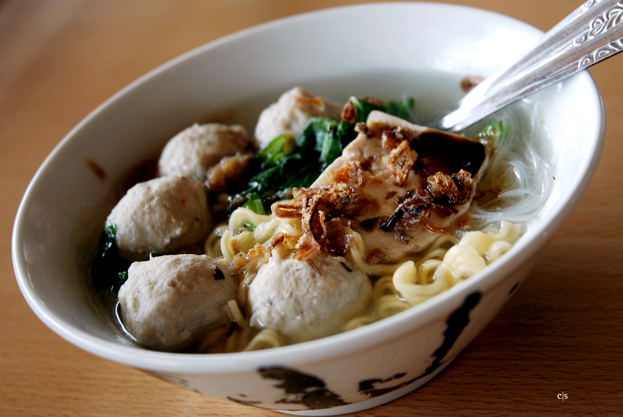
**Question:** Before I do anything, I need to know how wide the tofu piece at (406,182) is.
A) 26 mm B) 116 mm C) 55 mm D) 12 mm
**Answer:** C

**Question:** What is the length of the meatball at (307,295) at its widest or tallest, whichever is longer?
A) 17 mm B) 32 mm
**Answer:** B

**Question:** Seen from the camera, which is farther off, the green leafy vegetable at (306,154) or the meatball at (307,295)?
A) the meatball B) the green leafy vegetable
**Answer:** B

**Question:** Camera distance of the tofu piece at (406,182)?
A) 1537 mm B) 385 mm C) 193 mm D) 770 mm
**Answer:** C

